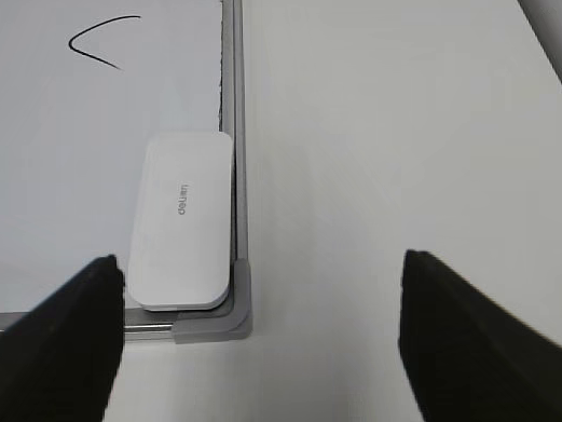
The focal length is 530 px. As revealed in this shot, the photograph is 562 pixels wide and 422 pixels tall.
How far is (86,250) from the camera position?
0.350 m

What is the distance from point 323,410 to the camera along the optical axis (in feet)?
1.010

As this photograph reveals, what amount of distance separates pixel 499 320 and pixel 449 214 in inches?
11.64

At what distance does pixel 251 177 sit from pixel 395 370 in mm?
162

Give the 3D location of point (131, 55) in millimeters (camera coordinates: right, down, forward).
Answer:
(-129, -134, 446)

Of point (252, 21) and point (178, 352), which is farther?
point (252, 21)

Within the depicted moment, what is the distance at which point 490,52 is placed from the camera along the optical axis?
0.461m

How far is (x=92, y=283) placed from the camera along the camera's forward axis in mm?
102

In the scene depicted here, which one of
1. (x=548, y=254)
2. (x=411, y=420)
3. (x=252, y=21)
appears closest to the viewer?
(x=411, y=420)

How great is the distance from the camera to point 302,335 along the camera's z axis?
32.9 cm

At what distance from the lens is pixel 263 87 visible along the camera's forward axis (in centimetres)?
43.5

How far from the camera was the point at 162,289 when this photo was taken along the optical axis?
307 mm

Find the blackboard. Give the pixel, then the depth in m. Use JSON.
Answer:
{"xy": [25, 155], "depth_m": 0.389}

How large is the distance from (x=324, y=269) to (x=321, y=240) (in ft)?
0.071

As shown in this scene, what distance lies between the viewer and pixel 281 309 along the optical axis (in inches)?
13.28

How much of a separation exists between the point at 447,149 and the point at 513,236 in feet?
0.265

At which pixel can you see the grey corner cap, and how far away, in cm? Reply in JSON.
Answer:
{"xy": [224, 312], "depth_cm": 31.9}

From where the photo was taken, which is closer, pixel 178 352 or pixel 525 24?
pixel 178 352

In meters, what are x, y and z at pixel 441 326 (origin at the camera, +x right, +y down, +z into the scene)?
(0.029, 0.021, 0.100)
